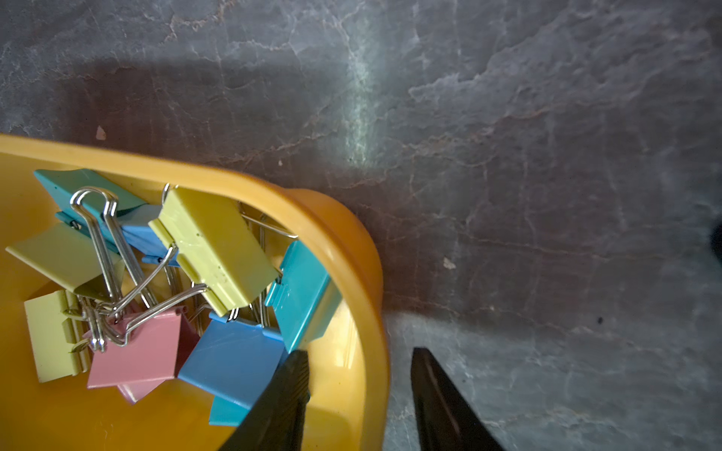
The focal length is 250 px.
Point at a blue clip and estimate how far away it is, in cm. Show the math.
Position in the image: (304, 299)
Edge pixels: (280, 268), (322, 335)
Apparent span = sqrt((322 - 280)^2 + (335 - 268)^2) = 79 px
Physical span ≈ 3.7 cm
Distance from the camera = focal length * physical span / apparent span = 250 * 3.7 / 79 = 11.7 cm
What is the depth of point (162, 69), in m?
0.141
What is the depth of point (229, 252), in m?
0.108
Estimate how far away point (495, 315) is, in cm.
11.7
